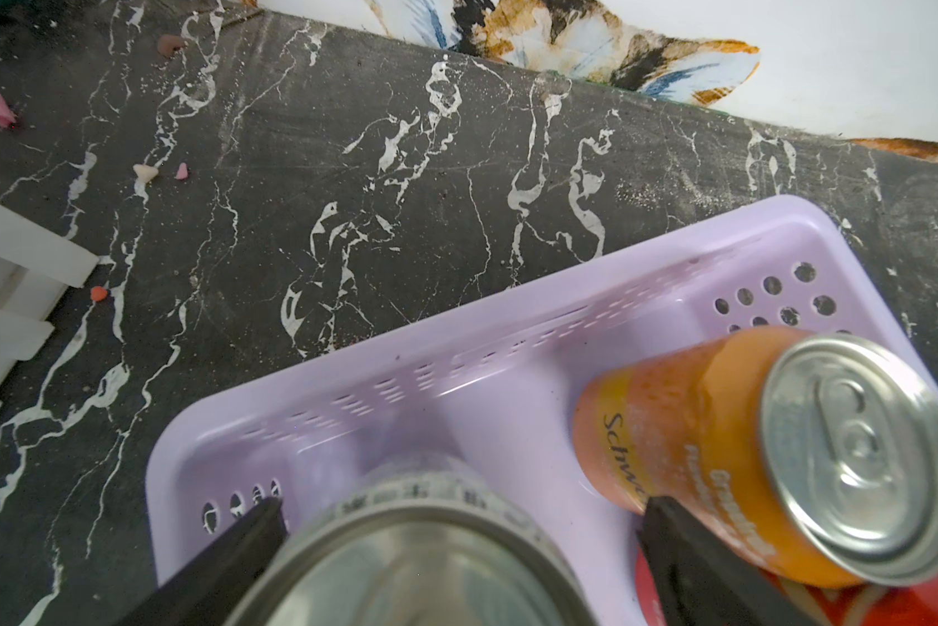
If a marble started at the orange can at (787, 428) and rolled straight toward the right edge of the photo, would it cross the photo's centre line?
No.
Which word, right or left, makes 'the orange can at (787, 428) is not to the ___ of the gripper' false from the camera's view?
Right.
